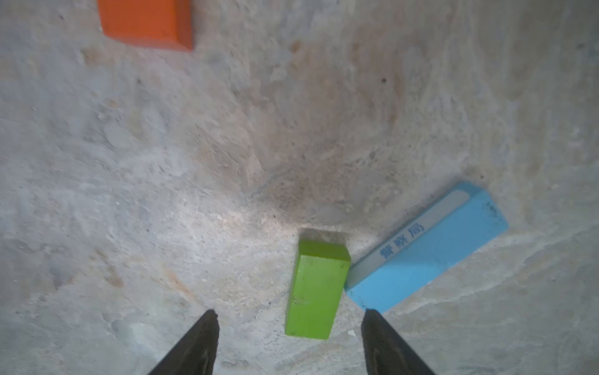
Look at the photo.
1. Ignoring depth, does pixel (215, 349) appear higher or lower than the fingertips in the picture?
Lower
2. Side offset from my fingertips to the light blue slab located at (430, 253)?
Right 77 millimetres
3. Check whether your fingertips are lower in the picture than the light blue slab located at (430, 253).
Yes
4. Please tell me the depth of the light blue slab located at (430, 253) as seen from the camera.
115 millimetres
